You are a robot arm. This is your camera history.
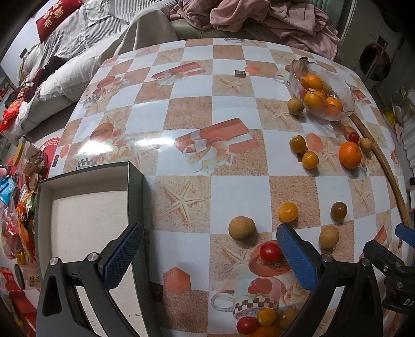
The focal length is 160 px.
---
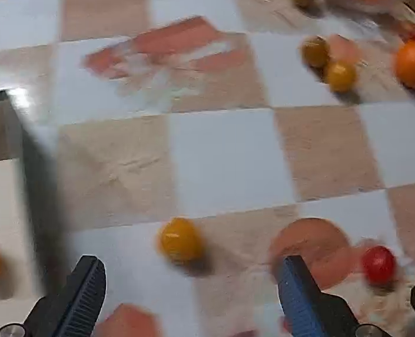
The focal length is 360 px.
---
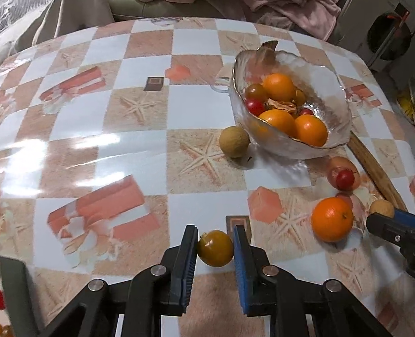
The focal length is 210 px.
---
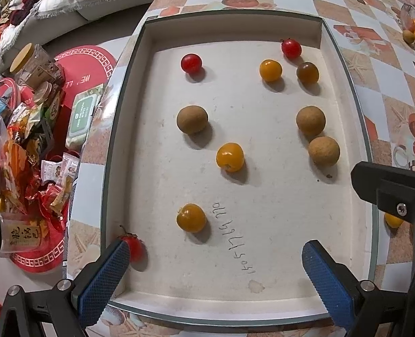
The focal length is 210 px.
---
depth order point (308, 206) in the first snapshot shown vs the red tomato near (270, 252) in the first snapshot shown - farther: point (308, 206) in the first snapshot shown
